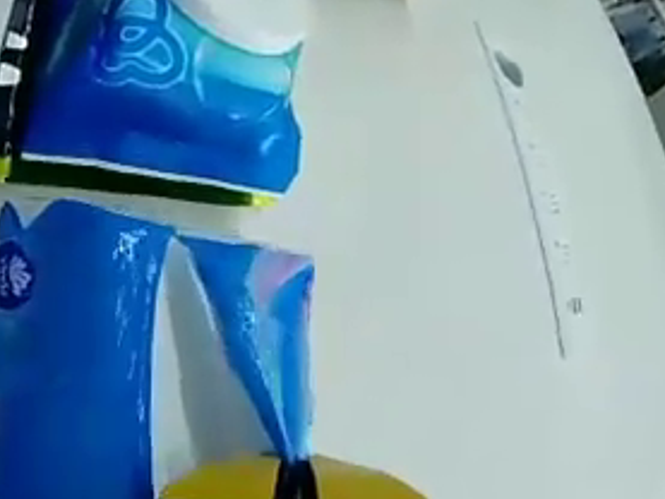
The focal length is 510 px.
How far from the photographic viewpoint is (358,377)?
21.8 cm

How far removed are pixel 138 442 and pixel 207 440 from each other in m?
0.02

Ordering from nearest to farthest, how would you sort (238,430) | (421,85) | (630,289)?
1. (238,430)
2. (421,85)
3. (630,289)

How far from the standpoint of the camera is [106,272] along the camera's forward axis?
10.8cm

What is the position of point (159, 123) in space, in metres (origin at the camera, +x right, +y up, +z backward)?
(-0.051, 0.037, -0.140)

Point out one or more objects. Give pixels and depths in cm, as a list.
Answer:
- tissue pack [178, 32]: 13.2 cm
- flat blue soft pack [70, 394]: 10.0 cm

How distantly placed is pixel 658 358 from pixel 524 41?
381 mm

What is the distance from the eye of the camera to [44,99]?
0.417ft

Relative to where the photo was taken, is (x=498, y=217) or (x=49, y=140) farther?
(x=498, y=217)

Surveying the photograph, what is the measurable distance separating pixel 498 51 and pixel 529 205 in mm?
151

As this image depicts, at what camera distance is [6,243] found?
10.9cm

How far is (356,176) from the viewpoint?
252 millimetres

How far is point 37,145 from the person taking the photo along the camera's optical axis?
0.13 meters

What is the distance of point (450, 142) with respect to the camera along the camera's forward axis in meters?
0.32

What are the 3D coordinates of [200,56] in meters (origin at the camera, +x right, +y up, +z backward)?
(-0.038, 0.057, -0.137)

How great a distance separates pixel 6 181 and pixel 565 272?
0.37 meters

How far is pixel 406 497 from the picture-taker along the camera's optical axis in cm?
9.0

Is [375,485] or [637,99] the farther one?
[637,99]
